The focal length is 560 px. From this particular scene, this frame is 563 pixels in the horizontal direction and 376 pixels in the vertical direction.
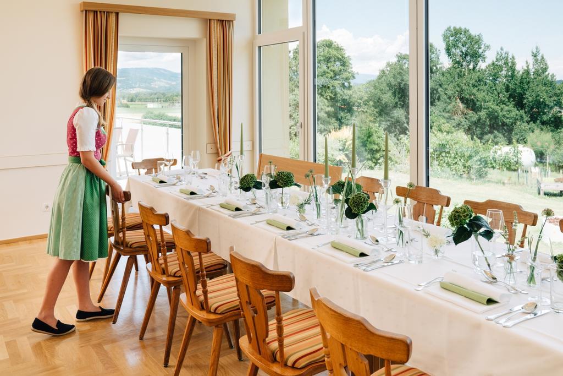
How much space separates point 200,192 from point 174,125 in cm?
313

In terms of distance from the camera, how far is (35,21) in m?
5.69

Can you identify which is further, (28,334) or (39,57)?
(39,57)

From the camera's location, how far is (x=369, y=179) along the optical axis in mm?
3963

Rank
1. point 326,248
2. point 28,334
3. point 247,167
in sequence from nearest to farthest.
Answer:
point 326,248
point 28,334
point 247,167

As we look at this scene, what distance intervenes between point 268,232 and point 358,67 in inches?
126

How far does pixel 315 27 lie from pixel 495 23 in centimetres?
227

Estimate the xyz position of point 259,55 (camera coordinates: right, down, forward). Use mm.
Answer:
(-281, -1663, 7082)

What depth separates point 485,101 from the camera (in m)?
4.50

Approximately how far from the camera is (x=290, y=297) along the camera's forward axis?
4.08 m

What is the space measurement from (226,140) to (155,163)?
1.68m

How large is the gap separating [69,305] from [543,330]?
132 inches

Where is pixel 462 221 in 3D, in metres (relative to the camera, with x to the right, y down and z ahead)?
(0.70, 0.13, 2.18)

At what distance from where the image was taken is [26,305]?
13.4ft

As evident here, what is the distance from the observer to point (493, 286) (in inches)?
79.7

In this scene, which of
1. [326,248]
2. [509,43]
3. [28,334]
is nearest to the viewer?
[326,248]

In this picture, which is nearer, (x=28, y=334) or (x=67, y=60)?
(x=28, y=334)

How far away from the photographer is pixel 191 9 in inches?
259

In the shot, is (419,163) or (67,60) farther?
(67,60)

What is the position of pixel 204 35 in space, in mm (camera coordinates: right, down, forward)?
(-925, -1823, 6727)

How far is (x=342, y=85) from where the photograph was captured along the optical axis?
5906 millimetres

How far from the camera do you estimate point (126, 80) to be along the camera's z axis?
6.54 meters

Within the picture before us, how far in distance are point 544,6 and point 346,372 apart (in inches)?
134
